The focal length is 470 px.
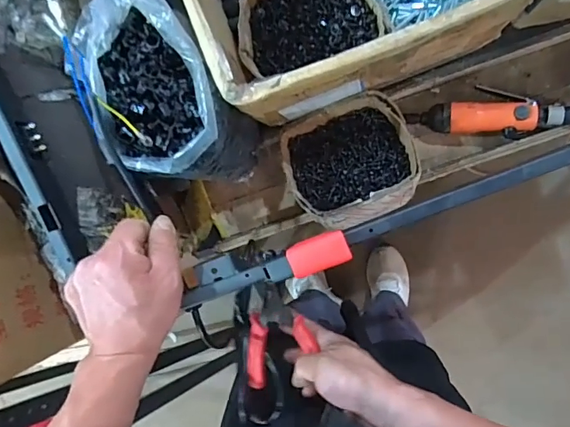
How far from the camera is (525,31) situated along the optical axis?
0.59m

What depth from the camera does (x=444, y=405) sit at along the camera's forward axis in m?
0.41

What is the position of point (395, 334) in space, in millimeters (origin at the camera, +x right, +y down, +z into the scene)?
(270, 296, 1095)

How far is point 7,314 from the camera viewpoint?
1.859ft

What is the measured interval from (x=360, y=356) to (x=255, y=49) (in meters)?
0.39

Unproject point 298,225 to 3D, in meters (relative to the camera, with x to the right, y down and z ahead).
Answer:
(0.022, 0.017, 0.659)

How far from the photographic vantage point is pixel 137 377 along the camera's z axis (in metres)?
0.41

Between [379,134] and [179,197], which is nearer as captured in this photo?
[379,134]

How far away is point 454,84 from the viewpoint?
648 millimetres

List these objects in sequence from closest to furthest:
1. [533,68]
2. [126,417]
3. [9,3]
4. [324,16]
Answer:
1. [126,417]
2. [9,3]
3. [324,16]
4. [533,68]

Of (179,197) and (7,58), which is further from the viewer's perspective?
(179,197)

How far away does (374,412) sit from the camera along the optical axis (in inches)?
16.88

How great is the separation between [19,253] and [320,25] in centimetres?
44.9

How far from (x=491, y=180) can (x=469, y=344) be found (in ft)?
3.28

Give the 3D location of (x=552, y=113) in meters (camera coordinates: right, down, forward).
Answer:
(0.356, -0.135, 0.585)

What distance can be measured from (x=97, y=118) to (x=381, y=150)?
1.083 ft

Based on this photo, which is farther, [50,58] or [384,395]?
[50,58]

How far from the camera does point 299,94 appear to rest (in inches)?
19.57

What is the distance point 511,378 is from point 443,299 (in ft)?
1.62

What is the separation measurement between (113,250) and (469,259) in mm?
1074

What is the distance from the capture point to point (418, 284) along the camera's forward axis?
4.296ft

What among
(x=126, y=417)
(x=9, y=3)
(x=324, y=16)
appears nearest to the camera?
(x=126, y=417)

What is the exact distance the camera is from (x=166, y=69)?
1.677ft
